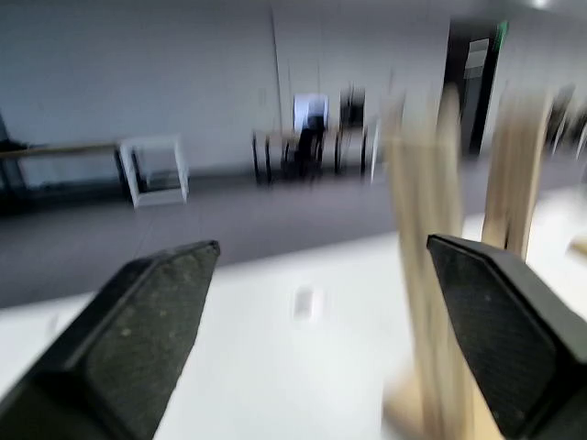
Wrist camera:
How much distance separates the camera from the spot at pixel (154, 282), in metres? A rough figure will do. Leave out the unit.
0.06

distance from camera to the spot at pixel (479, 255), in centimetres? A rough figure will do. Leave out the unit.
7

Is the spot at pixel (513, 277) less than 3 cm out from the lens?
No

